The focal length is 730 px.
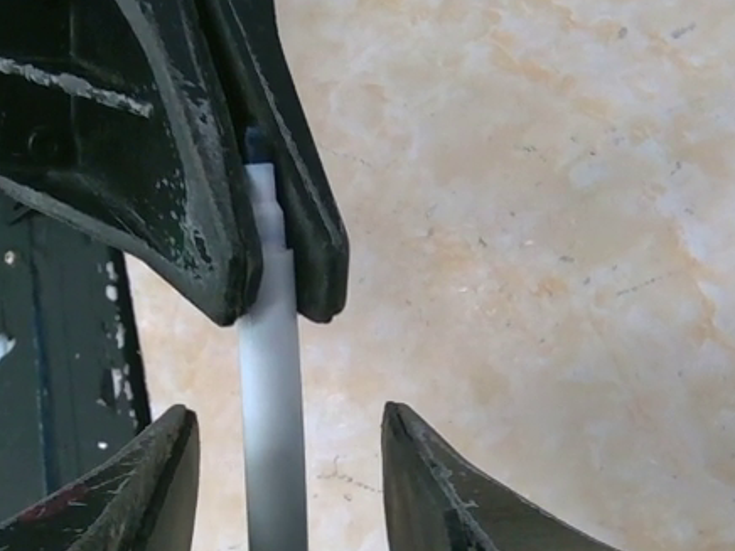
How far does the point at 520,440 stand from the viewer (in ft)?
0.953

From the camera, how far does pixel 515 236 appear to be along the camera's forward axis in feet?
1.082

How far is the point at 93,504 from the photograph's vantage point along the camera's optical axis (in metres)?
0.087

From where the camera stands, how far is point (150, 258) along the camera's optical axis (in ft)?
0.392

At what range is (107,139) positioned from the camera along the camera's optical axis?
131mm

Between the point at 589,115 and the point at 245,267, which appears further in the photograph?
the point at 589,115

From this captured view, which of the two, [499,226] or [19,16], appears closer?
[19,16]

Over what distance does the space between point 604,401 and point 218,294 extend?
217mm

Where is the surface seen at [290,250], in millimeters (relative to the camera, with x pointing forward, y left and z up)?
(105, 11, 4)

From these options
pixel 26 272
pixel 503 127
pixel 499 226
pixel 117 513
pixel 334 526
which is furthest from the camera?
pixel 26 272

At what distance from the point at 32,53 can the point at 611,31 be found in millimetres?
288

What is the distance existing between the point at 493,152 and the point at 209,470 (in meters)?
0.205

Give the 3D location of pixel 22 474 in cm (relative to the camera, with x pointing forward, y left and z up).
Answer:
(39.0, 19.5, -11.2)

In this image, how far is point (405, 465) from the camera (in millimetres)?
110

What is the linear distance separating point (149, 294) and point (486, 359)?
0.680 feet

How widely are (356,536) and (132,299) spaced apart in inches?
7.99

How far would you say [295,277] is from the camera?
10.7 centimetres

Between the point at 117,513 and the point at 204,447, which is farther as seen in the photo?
the point at 204,447

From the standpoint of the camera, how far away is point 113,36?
0.124 metres

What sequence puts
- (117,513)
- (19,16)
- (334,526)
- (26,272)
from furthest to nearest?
(26,272) > (334,526) > (19,16) > (117,513)

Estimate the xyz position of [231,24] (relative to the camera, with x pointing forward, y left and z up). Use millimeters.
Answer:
(113, 21, 38)

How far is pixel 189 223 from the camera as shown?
107mm

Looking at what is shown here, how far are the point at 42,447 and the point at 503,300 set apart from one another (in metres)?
0.266
